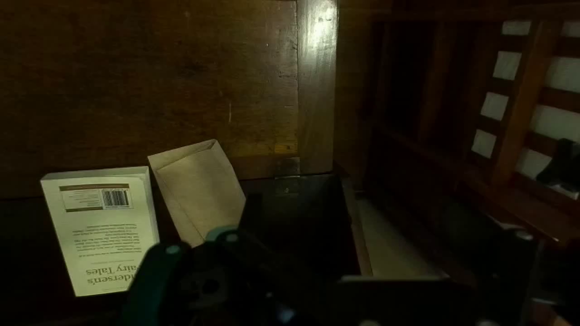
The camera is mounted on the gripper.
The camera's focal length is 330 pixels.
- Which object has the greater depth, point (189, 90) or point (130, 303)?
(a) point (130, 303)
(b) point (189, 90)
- b
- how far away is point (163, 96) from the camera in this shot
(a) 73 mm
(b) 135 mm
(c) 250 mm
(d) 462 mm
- d
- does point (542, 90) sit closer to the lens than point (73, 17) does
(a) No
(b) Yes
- a
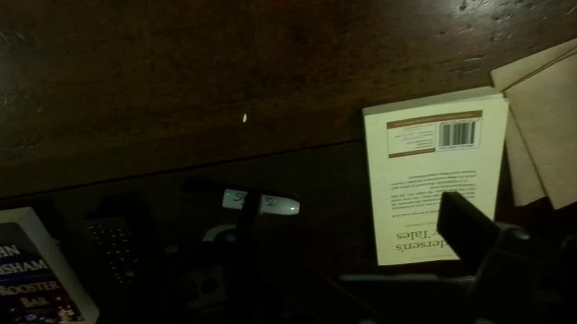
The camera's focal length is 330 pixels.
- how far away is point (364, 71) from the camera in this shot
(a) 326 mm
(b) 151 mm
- a
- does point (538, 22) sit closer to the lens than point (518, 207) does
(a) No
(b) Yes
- b
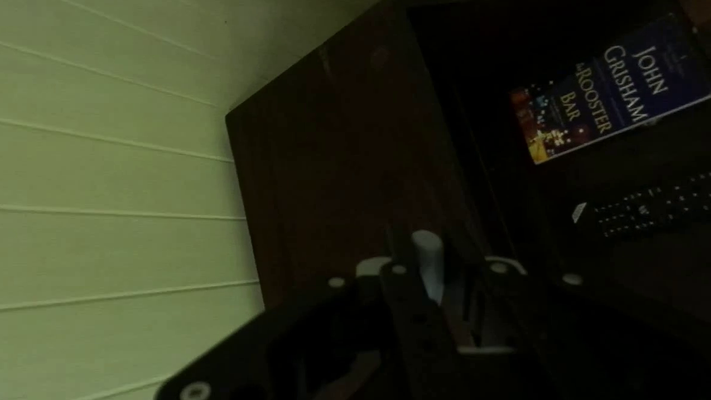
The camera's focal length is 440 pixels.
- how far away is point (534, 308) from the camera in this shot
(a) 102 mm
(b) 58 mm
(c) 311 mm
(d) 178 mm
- a
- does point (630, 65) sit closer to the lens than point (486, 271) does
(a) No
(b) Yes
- a
